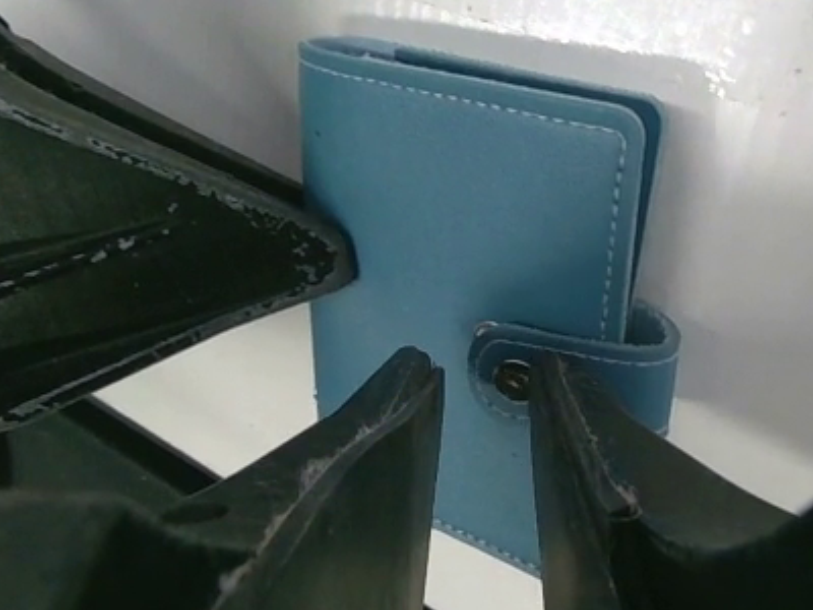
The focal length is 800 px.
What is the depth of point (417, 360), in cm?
13.4
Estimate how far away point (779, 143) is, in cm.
13.5
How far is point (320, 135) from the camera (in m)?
0.163
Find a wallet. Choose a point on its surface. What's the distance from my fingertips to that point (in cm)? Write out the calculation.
Where the fingertips would meet: at (485, 364), depth: about 14.9 cm
Wallet: at (488, 188), depth: about 14.6 cm
Forward = object depth - fingertip depth = 14.6 - 14.9 = -0.3 cm
Right of the fingertips: about 0.1 cm
Down from the fingertips: about -3.3 cm
Distance = sqrt(forward^2 + right^2 + down^2) = sqrt((-0.3)^2 + 0.1^2 + (-3.3)^2) = 3.3 cm
